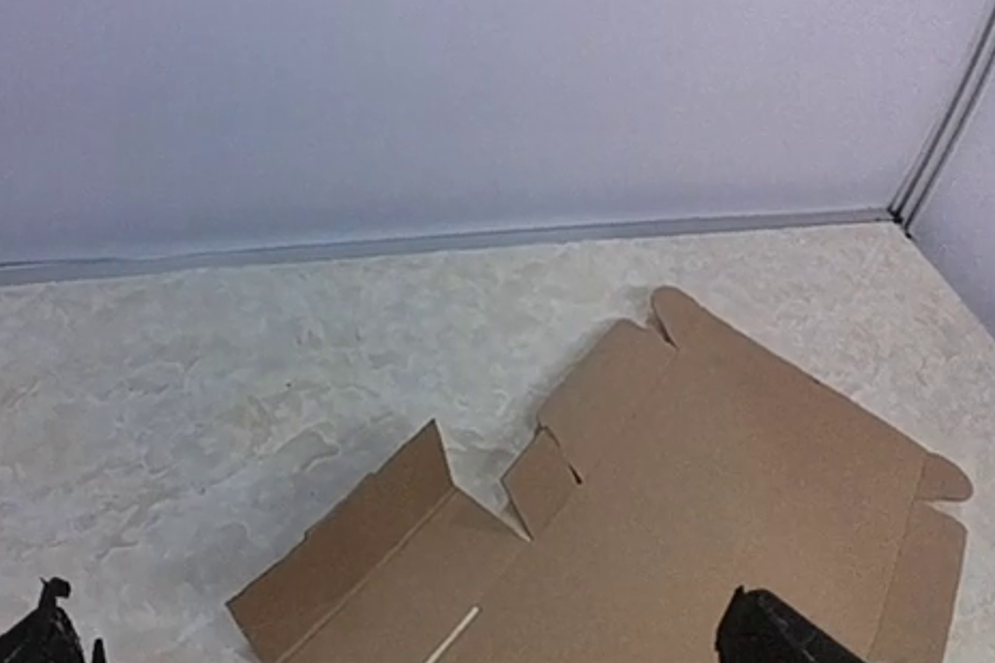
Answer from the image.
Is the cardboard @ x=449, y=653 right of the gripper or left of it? Right.
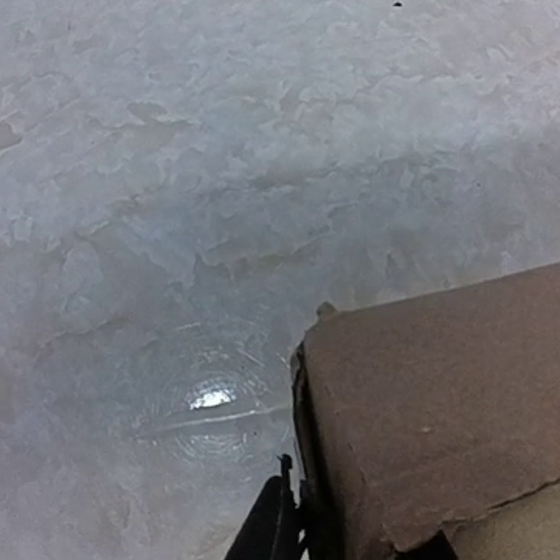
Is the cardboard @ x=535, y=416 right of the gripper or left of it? Right.
